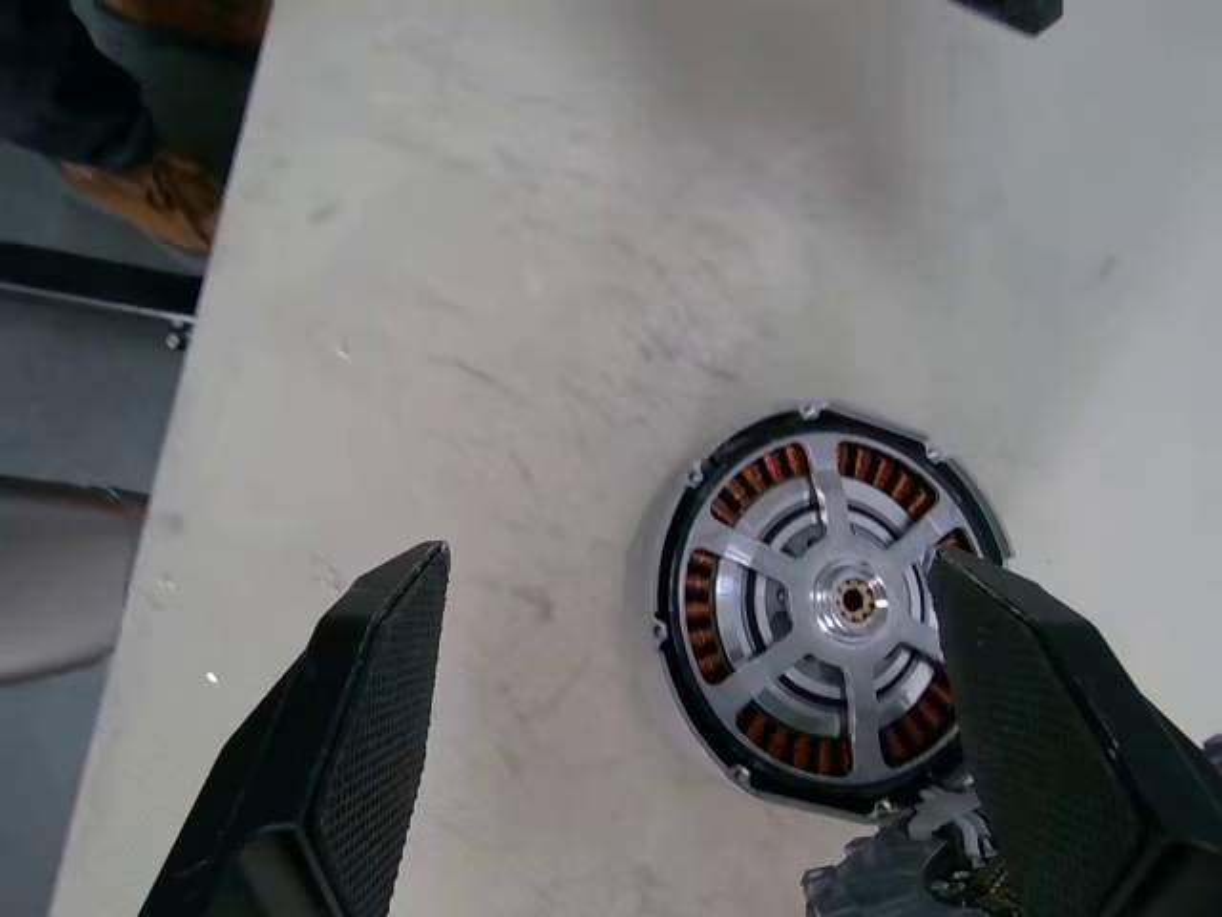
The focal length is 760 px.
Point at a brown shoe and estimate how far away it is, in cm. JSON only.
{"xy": [165, 191], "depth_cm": 81.4}
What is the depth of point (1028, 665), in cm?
7.9
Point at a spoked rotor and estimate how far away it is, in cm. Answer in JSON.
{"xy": [839, 597], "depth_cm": 16.5}
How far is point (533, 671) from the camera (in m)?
0.178
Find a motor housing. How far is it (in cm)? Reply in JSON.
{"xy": [755, 472], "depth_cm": 17.1}
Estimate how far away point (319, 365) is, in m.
0.184
